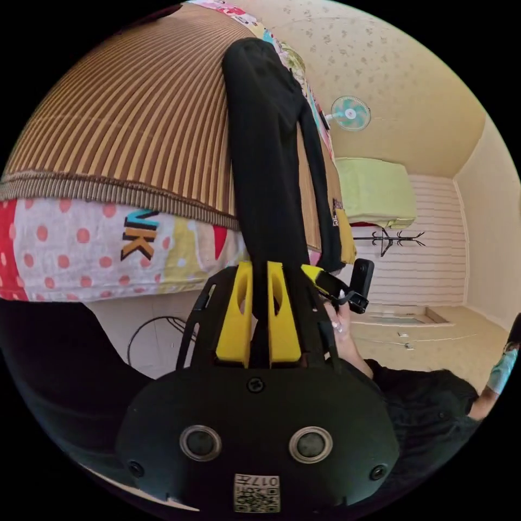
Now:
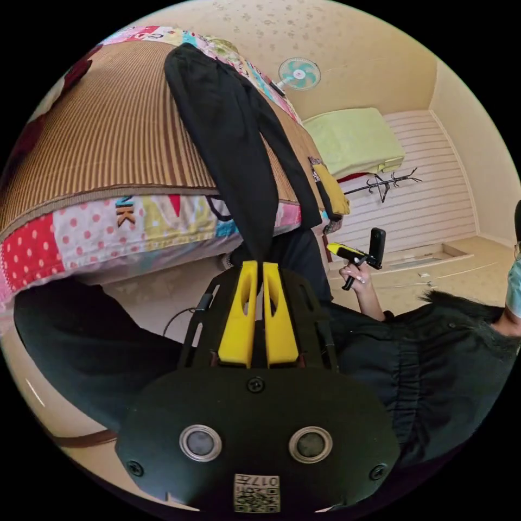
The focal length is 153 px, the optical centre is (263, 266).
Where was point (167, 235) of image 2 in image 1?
[192, 280]
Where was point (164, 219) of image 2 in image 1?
[197, 259]
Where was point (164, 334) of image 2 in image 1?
[134, 334]
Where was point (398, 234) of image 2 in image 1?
[387, 289]
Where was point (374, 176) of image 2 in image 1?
[381, 229]
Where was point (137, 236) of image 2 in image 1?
[148, 277]
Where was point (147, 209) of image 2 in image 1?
[178, 240]
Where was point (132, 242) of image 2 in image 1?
[139, 283]
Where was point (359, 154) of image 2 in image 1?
[374, 205]
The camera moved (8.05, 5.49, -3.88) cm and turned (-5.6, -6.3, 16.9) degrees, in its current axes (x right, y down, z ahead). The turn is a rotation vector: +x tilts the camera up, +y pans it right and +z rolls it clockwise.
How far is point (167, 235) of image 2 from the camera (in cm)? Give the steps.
Same point in image 1: (192, 280)
Lens distortion: too large to triangulate
Depth by eye ≈ 17.5 cm
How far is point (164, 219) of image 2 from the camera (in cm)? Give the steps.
Same point in image 1: (197, 259)
Lens distortion: too large to triangulate
Depth by eye ≈ 16.3 cm
